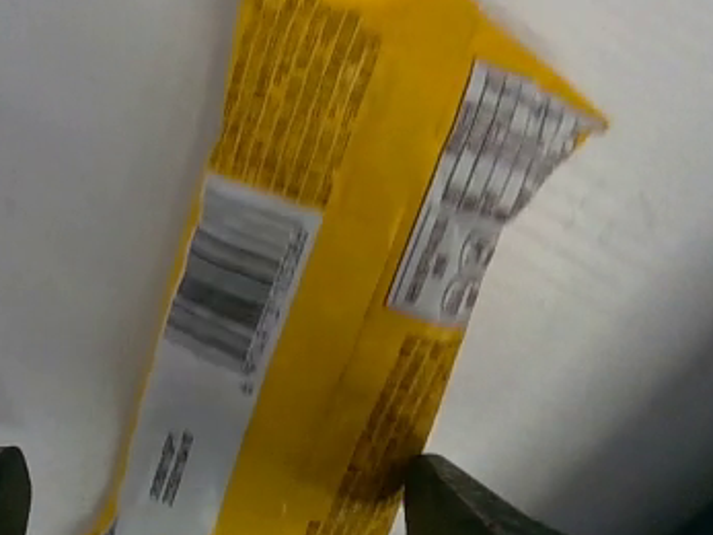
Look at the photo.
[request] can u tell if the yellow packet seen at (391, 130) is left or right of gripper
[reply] I'd say right.
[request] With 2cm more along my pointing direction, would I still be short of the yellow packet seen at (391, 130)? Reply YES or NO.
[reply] YES
